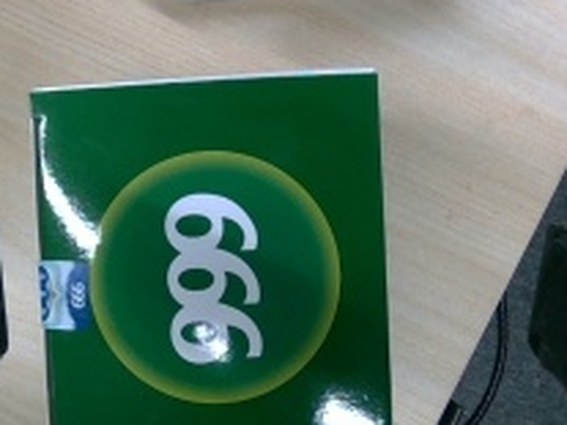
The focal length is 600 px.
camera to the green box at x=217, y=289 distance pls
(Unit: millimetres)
approx. 126 mm

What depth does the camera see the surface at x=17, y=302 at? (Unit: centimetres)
approx. 19.8 cm

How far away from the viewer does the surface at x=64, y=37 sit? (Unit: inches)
approx. 7.7 in

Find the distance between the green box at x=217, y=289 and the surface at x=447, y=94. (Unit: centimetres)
approx. 11.9 cm

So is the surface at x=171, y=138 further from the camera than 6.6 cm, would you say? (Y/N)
Y

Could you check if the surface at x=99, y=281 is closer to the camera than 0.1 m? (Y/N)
N

